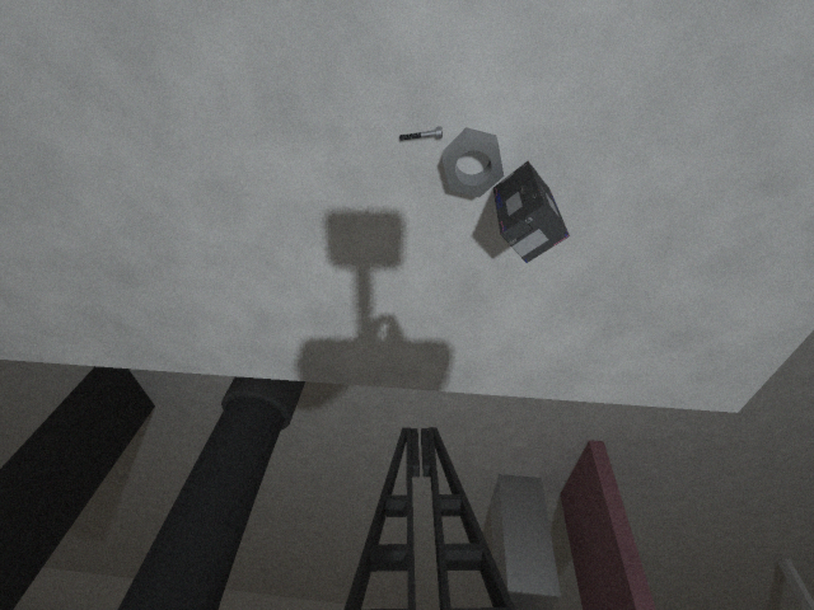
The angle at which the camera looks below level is 49°.
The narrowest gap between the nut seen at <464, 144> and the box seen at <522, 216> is 0.8 centimetres.
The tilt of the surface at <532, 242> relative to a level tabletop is 0°.
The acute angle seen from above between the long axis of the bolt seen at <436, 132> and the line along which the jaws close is 9°.
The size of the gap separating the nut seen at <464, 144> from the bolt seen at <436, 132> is 0.8 centimetres.
